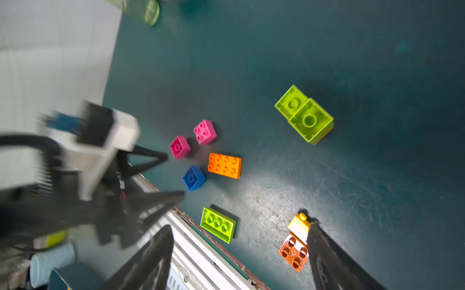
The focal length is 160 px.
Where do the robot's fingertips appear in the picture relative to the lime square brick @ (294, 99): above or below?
Below.

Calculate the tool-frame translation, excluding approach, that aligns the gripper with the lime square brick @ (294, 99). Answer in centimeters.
6.9 centimetres to the right, then 4.1 centimetres up.

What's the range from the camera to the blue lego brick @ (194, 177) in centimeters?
30.6 centimetres.

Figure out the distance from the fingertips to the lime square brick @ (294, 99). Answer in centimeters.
16.1 centimetres.

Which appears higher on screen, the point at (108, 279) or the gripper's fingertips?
The gripper's fingertips.

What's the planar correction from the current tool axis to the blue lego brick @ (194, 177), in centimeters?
8.2 centimetres to the left, then 10.5 centimetres down.

